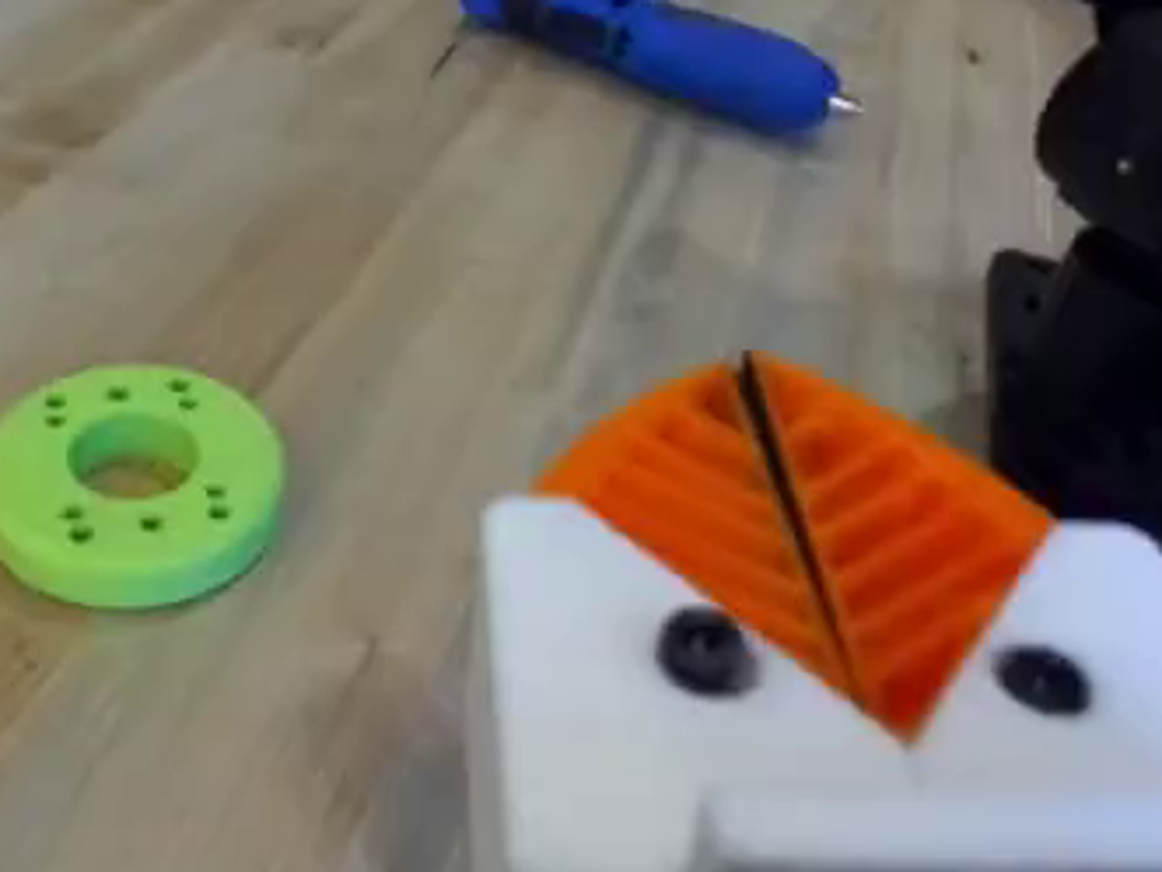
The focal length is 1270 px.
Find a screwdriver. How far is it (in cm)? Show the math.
Position in the image: (652, 47)
Edges: (640, 87), (668, 0)
Size in the image = √((668 − 640)² + (87 − 0)²) = 91 px
Actual size ≈ 4.4 cm
Depth = focal length × actual size / size in the image = 1270 × 4.4 / 91 = 61.4 cm
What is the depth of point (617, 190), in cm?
57.7
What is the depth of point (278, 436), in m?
0.42
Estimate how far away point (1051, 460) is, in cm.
42.9
